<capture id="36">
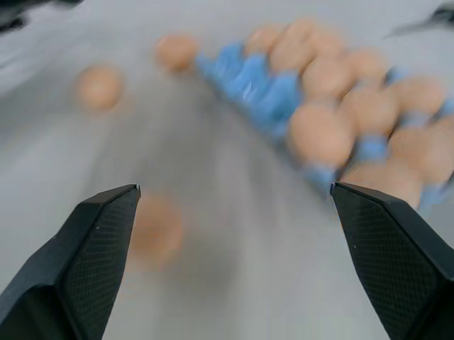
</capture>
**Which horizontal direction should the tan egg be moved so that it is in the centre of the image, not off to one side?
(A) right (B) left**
B

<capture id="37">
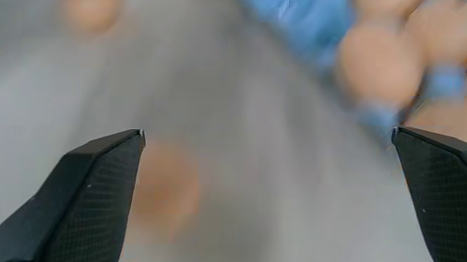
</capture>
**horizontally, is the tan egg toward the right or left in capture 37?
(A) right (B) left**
A

